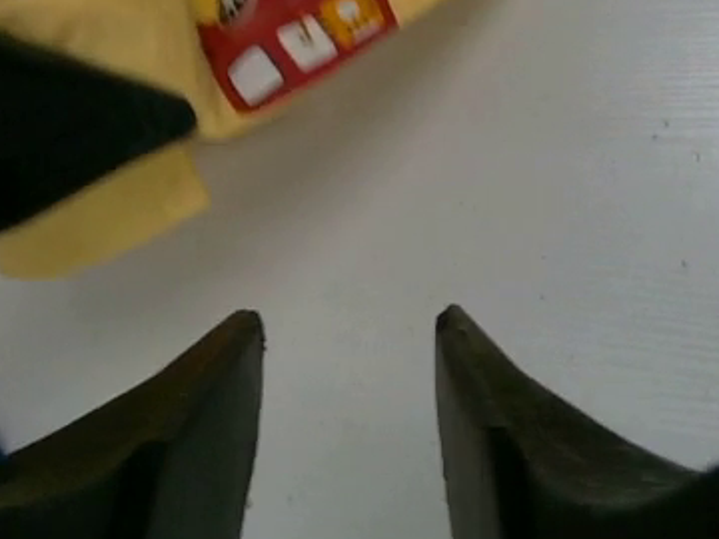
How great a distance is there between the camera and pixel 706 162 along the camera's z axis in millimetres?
318

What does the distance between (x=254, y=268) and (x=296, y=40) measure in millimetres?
149

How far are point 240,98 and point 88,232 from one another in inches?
3.24

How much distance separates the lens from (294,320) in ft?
1.304

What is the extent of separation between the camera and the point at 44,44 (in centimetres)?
24.4

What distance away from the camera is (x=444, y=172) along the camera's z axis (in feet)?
1.197

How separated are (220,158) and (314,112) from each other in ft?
0.195

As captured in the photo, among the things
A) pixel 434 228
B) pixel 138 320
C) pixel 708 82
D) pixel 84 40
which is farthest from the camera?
pixel 138 320

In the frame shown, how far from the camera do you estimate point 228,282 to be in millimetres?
414

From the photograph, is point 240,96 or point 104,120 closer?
point 104,120

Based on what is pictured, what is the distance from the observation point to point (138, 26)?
0.260m

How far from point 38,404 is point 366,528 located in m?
0.215

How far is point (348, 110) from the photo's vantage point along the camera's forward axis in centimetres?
38.5

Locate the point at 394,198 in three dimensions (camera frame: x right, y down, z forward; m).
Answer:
(0.017, -0.034, 0.375)

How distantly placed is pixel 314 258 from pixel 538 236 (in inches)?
4.39

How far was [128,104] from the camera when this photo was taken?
0.839 ft

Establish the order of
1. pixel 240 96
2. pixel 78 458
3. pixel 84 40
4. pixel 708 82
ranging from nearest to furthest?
pixel 78 458, pixel 84 40, pixel 240 96, pixel 708 82

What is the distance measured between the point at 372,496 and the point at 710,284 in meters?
0.180

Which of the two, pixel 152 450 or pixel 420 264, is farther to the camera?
pixel 420 264

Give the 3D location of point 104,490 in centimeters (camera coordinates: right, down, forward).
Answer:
(-2.3, 2.0, 7.3)

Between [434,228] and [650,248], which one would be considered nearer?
[650,248]

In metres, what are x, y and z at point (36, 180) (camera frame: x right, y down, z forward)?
(-0.101, -0.028, 0.247)

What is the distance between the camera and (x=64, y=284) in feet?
1.518
